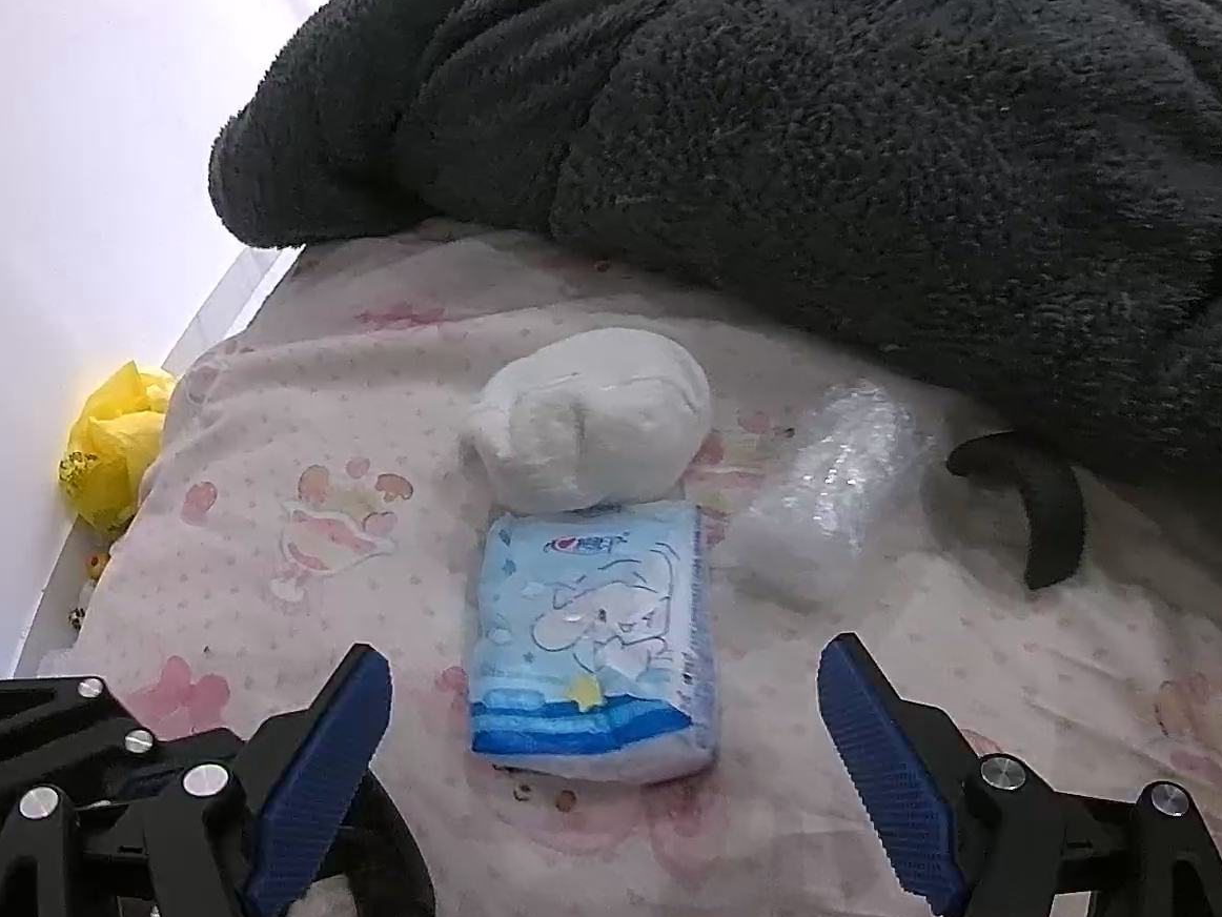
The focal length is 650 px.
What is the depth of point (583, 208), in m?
0.25
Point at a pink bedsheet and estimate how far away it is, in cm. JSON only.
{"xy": [974, 676], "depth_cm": 13.3}
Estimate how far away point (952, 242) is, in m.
0.15
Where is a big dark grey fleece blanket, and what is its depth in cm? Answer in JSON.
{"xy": [869, 108], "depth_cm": 15.2}
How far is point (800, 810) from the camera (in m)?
0.12
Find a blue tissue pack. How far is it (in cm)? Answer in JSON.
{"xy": [595, 645], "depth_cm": 14.8}
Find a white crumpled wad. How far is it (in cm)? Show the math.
Position in the image: (590, 419)
Edge pixels: (461, 439), (711, 402)
Apparent size = √((711 - 461)² + (439 - 402)²) = 253 px
True size ≈ 7.1 cm
Depth = focal length × true size / apparent size = 650 × 7.1 / 253 = 18.2 cm
